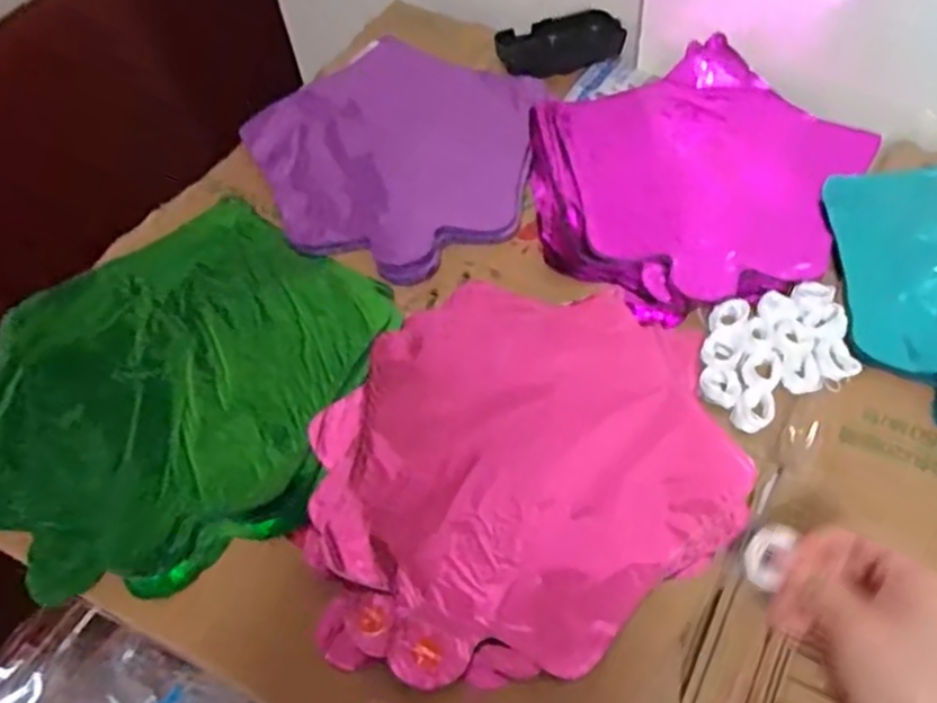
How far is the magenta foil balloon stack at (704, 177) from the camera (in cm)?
59.7
